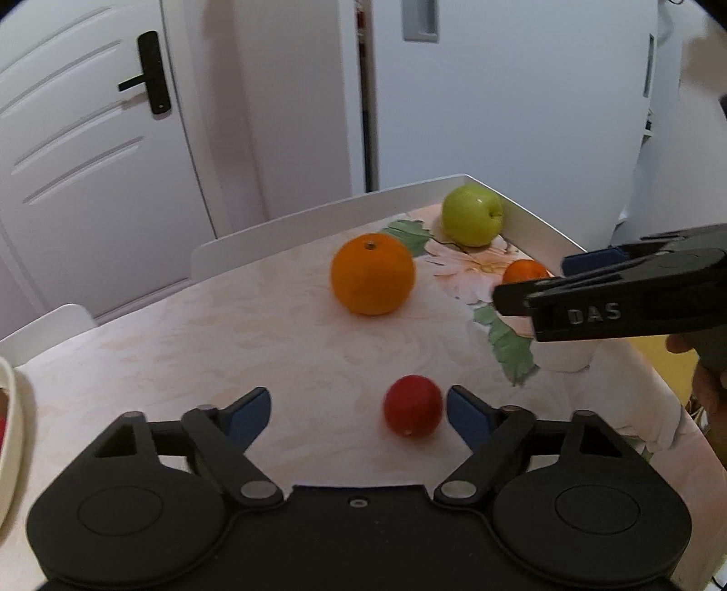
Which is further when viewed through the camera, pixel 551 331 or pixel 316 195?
pixel 316 195

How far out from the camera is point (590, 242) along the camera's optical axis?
0.771 m

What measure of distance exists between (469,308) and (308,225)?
0.147m

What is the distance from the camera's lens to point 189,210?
3.283 feet

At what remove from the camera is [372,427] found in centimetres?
17.4

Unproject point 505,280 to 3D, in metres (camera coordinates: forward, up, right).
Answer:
(0.220, 0.024, 0.101)

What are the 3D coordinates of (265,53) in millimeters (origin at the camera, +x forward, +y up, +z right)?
(459, 469, -170)

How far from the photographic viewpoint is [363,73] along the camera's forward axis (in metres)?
0.282

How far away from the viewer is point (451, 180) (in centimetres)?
30.7

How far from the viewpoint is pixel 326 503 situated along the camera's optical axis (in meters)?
0.058

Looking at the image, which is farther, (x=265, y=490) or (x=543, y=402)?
(x=543, y=402)

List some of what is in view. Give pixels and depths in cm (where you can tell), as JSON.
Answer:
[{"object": "small red fruit", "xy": [412, 412], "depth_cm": 15.5}, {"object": "white cup", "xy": [564, 355], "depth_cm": 19.5}, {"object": "large orange", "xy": [373, 274], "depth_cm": 20.9}, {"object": "cream bowl", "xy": [14, 428]}, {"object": "green apple", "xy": [473, 215], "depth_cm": 25.7}, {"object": "tangerine", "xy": [524, 272]}]

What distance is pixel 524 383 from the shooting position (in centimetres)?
18.5

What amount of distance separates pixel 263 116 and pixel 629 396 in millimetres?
786

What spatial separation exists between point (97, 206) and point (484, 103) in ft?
3.653

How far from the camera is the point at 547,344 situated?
0.204m

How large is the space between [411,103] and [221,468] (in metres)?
0.371

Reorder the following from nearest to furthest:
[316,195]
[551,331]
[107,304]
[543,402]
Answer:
[551,331] < [543,402] < [316,195] < [107,304]
